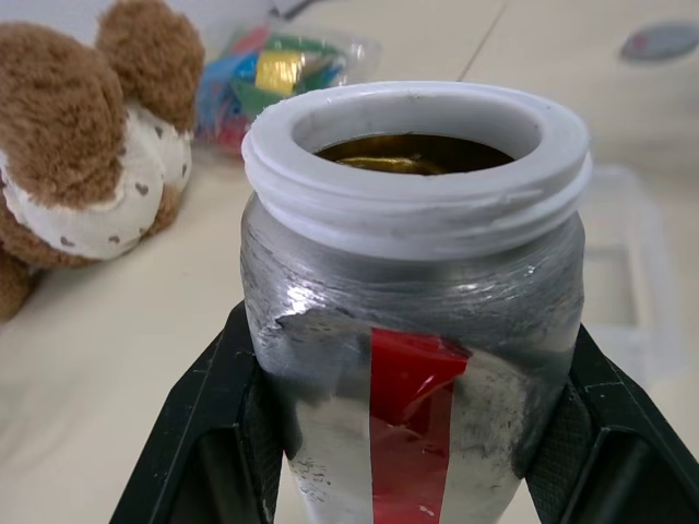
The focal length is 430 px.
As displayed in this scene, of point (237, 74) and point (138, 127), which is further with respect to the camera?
point (237, 74)

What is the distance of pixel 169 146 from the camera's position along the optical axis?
0.920ft

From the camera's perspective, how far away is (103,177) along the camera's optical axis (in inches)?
9.47

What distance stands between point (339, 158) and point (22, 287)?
31.6cm

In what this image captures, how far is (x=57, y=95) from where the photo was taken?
21.2 cm

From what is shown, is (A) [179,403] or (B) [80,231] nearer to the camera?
(A) [179,403]

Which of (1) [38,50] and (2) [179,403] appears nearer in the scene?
(2) [179,403]

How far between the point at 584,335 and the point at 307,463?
0.05 m

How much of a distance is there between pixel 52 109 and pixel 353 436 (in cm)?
23.6

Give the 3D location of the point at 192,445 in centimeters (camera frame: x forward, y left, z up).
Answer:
(5.5, 2.0, -2.4)

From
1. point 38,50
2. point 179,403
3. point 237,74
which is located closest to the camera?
point 179,403

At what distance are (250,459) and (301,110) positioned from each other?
0.05 metres

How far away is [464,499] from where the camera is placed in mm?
70

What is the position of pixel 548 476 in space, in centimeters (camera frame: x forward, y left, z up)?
(6.8, -3.2, -3.4)

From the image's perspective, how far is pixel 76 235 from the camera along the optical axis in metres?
0.27

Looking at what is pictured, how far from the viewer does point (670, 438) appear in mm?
56

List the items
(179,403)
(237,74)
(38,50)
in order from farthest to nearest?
(237,74)
(38,50)
(179,403)

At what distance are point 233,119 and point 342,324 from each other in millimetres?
329

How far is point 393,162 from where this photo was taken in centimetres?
7.0

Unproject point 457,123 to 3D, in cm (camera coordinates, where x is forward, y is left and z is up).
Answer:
(6.6, -1.7, 2.1)

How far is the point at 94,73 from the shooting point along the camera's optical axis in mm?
219

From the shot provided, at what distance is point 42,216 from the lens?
0.840 ft
